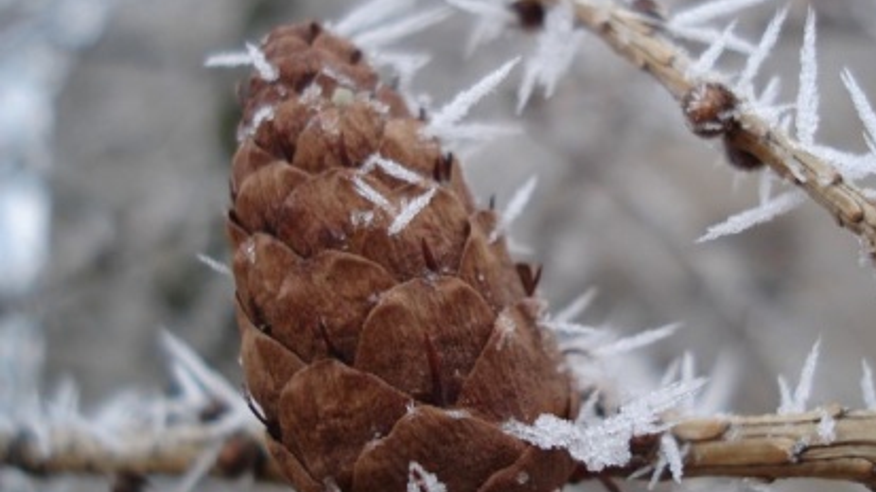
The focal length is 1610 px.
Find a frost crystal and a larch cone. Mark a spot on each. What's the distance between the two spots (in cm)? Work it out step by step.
Frost crystal: pixel (605, 431), depth ≈ 9.8 cm
Larch cone: pixel (387, 317), depth ≈ 9.7 cm
Difference in the image plane ≈ 1.5 cm
Depth difference = 9.8 − 9.7 = 0.1 cm
Total distance = √(difference in the image plane² + depth difference²) = √(1.5² + 0.1²) = 1.5 cm
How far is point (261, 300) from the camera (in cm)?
9.9
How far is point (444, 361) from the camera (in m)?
0.097
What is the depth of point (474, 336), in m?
0.098
